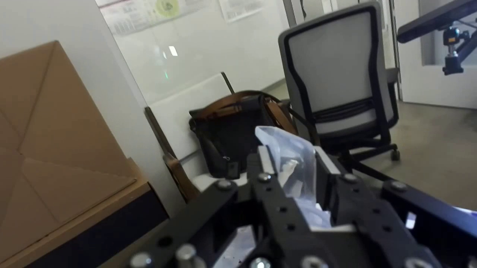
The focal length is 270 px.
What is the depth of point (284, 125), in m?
1.254
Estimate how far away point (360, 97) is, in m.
1.276
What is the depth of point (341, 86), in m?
1.261
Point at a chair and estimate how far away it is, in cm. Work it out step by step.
Location: (335, 70)
Edges: (290, 103), (394, 84)
Span in the image = √((394 - 290)² + (103 - 84)²) = 106 px
Real span ≈ 48.8 cm
Depth = focal length × real span / span in the image = 270 × 48.8 / 106 = 124.3 cm
